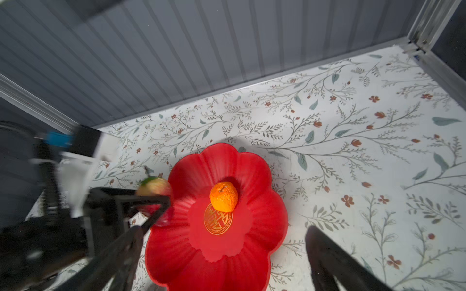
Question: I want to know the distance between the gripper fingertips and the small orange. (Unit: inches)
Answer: 8.0

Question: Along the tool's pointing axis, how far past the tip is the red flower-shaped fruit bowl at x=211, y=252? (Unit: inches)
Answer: 4.5

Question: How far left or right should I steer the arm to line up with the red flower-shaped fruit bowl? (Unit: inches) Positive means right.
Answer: -0.8

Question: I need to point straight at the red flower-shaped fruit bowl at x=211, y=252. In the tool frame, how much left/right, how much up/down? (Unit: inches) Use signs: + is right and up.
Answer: [-0.8, -8.1]

